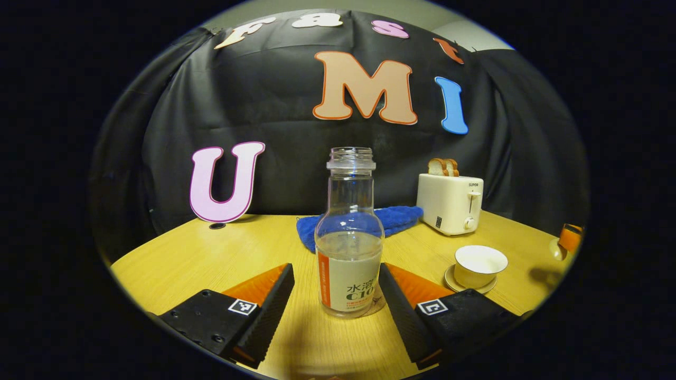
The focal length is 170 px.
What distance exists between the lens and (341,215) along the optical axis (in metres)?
0.13

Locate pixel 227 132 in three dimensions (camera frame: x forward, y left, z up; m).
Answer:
(0.436, 0.364, 0.233)

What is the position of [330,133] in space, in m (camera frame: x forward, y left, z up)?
(0.465, 0.021, 0.205)

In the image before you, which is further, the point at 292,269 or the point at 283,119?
the point at 283,119

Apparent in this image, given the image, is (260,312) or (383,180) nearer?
(260,312)

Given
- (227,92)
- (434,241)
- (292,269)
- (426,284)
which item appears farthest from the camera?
(227,92)

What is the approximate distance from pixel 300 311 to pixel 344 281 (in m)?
0.09

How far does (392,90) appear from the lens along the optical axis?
43.4 cm

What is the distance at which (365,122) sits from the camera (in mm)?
465

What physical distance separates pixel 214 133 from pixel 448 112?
0.86m

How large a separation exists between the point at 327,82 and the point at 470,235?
0.64m

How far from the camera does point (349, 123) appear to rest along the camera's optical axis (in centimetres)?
46.1

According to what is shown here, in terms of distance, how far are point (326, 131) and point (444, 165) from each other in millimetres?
351

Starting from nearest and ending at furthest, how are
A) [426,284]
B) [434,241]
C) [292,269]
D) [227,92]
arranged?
1. [426,284]
2. [292,269]
3. [434,241]
4. [227,92]

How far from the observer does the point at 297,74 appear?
1.303 feet

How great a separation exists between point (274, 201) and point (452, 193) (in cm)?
50.0

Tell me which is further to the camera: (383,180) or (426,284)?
(383,180)

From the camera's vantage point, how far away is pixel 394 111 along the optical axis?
0.46m

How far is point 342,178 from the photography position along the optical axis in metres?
0.12

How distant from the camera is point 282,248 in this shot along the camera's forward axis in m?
0.31

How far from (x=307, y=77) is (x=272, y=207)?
49.0 cm

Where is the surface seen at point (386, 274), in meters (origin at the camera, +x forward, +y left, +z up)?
(0.124, -0.041, -0.076)

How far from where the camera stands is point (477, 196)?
295 millimetres
